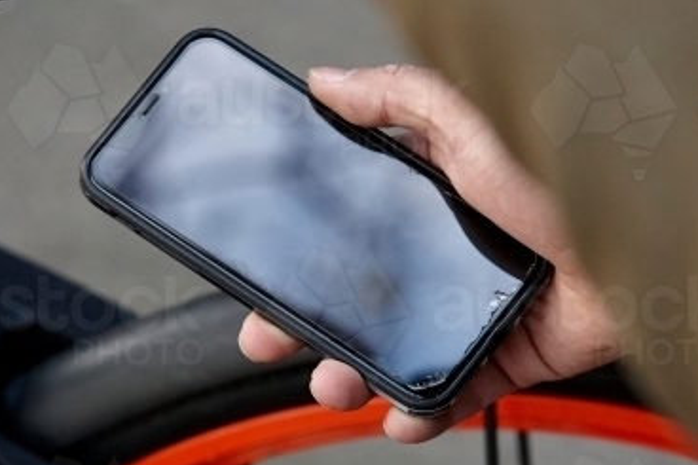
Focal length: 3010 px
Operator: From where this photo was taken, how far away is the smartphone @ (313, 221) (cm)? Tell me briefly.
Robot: The smartphone @ (313, 221) sits 98.2 cm from the camera.
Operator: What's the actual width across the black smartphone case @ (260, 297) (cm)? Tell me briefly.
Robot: A gripper closing on the black smartphone case @ (260, 297) needs an opening of about 6.9 cm.
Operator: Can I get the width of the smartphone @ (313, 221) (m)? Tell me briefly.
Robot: The smartphone @ (313, 221) has a width of 0.069 m.
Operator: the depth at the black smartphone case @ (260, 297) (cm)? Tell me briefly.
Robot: The black smartphone case @ (260, 297) has a depth from the camera of 97.0 cm.
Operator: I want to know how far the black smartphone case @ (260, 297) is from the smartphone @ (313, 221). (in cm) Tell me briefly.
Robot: The Euclidean distance from the black smartphone case @ (260, 297) to the smartphone @ (313, 221) measures 3.3 cm.
